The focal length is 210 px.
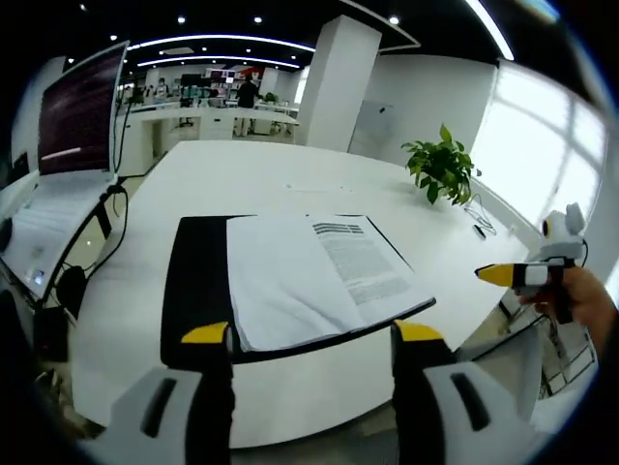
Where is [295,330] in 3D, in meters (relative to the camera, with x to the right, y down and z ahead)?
(-0.022, 0.135, 0.257)

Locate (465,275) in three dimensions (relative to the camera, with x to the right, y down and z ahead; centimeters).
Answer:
(44.8, 12.6, 45.8)

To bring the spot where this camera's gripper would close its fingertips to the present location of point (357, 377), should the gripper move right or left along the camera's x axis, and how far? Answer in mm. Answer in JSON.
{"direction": "right", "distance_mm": 58}

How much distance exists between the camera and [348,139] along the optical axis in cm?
299.1

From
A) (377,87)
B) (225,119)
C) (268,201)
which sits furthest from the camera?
(377,87)

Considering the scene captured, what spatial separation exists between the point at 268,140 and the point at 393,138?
255.3 centimetres

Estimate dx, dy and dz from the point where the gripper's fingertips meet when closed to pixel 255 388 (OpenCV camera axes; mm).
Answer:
(-69, 127, 67)

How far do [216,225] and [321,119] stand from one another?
273.3cm

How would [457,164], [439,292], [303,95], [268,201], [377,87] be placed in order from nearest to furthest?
[439,292], [268,201], [457,164], [303,95], [377,87]

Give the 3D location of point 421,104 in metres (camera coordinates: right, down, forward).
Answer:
(1.651, -1.922, 2.288)

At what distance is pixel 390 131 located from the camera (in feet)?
9.552

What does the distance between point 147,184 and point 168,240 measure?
0.313 metres

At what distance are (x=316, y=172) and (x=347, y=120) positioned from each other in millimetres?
2502

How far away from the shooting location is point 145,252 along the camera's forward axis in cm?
29.0

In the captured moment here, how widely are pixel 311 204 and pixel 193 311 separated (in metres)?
0.409

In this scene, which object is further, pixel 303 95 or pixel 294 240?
pixel 303 95

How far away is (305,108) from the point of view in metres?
2.684

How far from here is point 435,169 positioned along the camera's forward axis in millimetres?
754

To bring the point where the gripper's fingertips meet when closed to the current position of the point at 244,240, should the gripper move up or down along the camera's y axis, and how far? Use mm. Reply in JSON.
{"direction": "up", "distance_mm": 42}

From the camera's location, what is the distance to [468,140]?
69.76 inches

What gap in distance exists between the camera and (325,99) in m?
2.408

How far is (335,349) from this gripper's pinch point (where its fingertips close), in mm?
173

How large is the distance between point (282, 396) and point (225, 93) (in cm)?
532.9

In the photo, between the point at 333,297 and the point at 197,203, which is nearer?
the point at 333,297

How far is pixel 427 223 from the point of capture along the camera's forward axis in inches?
26.28

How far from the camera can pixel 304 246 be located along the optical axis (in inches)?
15.83

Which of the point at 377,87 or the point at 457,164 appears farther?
the point at 377,87
